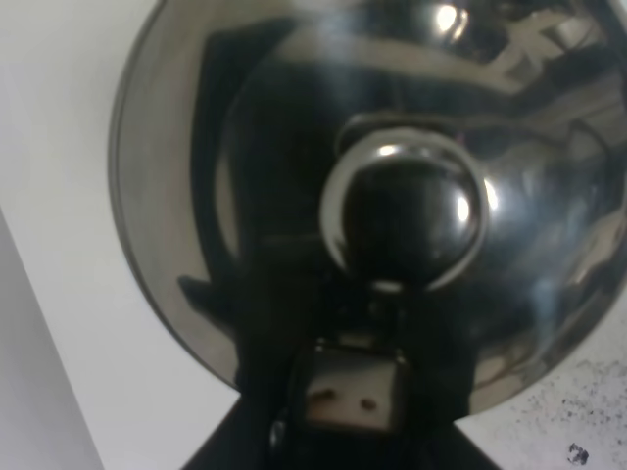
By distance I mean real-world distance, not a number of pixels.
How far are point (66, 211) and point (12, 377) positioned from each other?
137 millimetres

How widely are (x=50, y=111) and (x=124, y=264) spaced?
7.9 centimetres

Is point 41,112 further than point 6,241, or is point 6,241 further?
point 6,241

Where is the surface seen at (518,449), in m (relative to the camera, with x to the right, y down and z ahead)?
(0.076, 0.080, 0.229)

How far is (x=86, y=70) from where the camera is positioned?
0.822 feet

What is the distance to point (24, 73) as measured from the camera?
270 millimetres

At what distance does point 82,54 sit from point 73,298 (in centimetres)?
14.1

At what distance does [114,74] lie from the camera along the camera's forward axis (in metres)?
0.244

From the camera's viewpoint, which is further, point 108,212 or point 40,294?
point 40,294

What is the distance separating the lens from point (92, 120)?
0.262m

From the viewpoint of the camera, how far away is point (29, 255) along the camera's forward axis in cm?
33.0

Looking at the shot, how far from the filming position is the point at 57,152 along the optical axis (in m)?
0.282

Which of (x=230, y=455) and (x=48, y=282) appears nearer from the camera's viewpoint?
(x=230, y=455)

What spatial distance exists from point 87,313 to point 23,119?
0.357 feet

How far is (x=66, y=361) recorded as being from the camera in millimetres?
361

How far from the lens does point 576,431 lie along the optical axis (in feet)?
0.699

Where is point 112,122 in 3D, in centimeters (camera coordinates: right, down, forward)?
(-8.7, -4.9, 25.2)

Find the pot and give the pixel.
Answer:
(245, 196)
